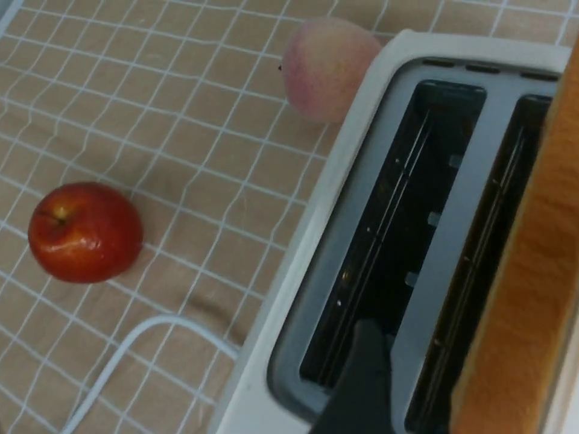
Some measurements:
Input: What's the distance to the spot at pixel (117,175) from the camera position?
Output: 21.1in
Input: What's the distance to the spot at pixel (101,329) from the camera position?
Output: 18.5in
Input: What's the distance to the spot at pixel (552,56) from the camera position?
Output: 8.2in
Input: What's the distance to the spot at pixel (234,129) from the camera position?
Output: 19.4in
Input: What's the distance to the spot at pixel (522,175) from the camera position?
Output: 8.1in
